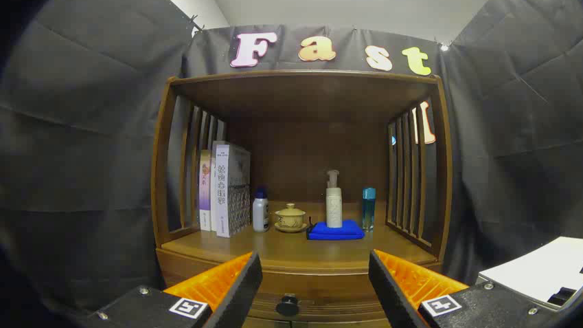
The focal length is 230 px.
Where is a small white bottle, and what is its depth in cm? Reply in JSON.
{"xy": [332, 192], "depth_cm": 59.5}
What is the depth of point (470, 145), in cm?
102.4
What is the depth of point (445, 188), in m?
0.333
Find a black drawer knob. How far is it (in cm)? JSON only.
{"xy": [287, 307], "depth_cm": 28.6}
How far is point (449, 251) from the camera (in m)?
1.068
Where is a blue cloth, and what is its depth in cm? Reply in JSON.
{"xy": [348, 231], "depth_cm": 51.3}
